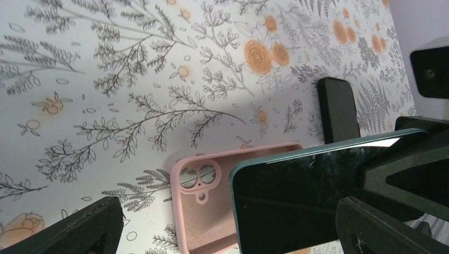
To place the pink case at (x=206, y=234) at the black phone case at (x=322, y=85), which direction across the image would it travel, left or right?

Right.

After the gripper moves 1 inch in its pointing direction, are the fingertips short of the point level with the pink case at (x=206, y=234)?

Yes.

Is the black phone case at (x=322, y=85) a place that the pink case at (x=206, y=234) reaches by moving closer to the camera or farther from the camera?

Farther.

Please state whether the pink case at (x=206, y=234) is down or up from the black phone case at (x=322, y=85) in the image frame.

Down.

